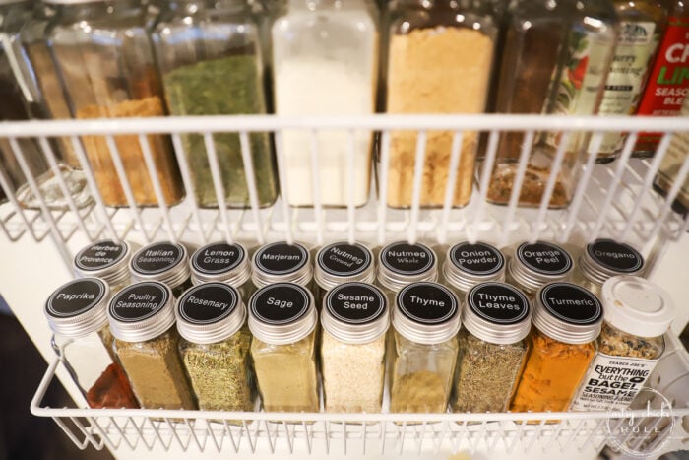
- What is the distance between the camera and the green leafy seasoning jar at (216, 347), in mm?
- The green leafy seasoning jar at (216, 347) sits about 446 mm away.
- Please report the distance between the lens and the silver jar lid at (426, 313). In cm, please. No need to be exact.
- It's roughly 44 cm from the lens.
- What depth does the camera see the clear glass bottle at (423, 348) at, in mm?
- Roughly 450 mm.
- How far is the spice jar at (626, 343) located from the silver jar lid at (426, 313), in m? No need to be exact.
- It comes to 0.13 m.
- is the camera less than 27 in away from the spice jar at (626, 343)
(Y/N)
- Y
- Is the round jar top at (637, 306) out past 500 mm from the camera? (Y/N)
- N
